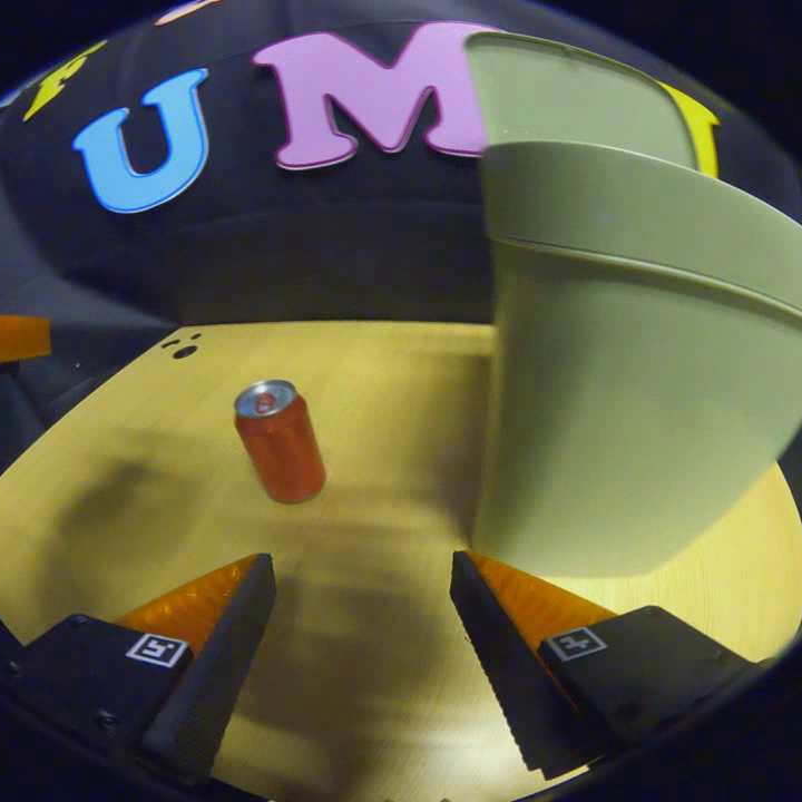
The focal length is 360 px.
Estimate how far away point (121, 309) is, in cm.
67.1
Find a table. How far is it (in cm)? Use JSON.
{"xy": [111, 490], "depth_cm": 35.6}
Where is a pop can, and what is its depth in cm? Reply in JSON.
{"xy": [279, 443], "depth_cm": 28.0}
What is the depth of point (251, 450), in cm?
28.8
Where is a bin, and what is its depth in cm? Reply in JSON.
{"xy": [635, 390], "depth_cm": 10.4}
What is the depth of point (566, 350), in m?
0.110
